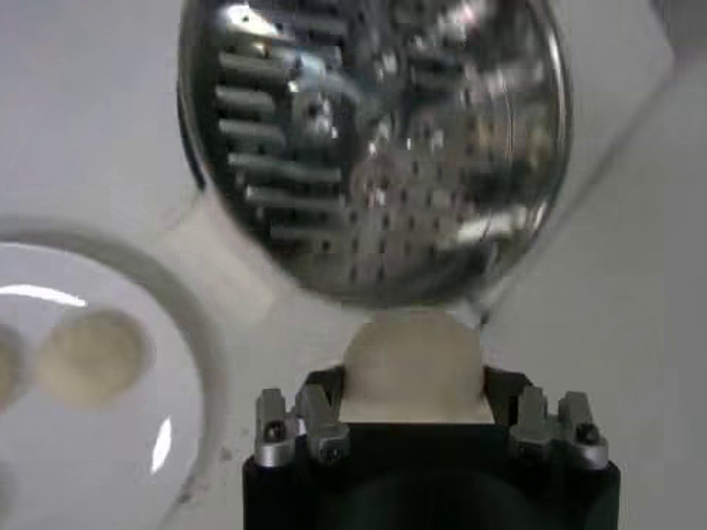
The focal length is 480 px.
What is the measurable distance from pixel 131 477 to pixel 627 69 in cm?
82.6

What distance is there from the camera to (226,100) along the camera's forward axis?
352 mm

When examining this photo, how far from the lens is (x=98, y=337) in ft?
1.51

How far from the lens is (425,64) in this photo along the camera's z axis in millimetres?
399

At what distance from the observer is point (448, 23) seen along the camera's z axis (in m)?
0.40

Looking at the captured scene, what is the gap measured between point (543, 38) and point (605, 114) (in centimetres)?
37.5

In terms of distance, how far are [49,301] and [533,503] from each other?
45.4cm

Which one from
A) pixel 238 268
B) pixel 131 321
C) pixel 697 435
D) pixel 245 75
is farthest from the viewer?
pixel 697 435

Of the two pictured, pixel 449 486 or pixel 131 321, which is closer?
pixel 449 486

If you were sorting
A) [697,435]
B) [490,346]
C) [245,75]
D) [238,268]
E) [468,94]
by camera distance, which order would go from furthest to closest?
[697,435] → [490,346] → [238,268] → [468,94] → [245,75]

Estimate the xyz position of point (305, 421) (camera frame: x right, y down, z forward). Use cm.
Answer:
(-1.6, 5.3, 16.3)

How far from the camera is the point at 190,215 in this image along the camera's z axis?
49.1 cm

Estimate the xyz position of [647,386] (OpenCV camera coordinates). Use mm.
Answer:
(467, 194, 717)

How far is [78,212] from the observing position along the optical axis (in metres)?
0.46

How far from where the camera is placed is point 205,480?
51.1 cm

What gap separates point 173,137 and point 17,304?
20.2cm

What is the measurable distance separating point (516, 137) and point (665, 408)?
1.974 feet

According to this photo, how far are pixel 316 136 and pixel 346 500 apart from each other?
0.30 meters

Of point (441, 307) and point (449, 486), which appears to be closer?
point (449, 486)

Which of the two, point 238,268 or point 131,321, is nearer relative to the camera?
point 131,321

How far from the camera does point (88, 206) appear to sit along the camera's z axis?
461mm

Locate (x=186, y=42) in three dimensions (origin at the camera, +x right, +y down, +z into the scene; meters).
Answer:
(-0.096, -0.128, 0.284)

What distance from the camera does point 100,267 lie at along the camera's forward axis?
457mm
